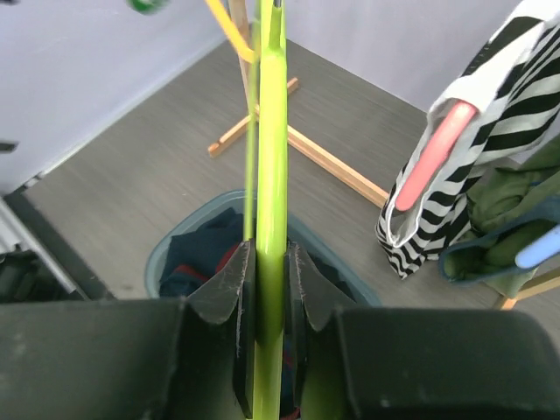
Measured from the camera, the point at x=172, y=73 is 852 mm away.
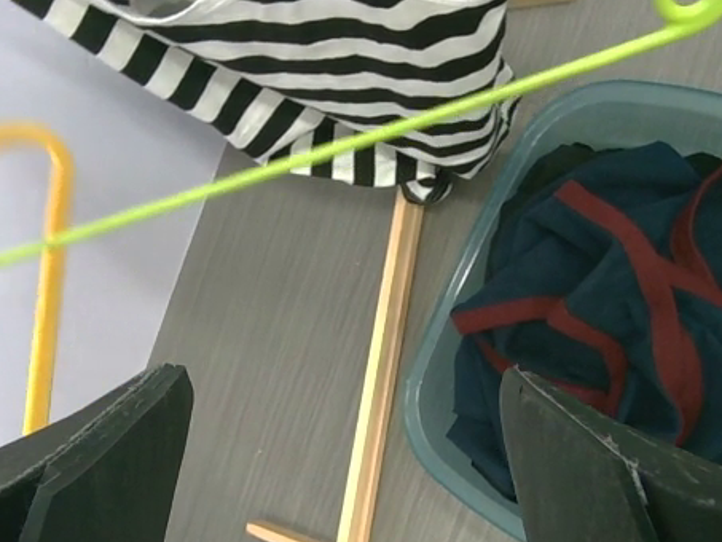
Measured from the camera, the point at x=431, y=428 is 531 mm away.
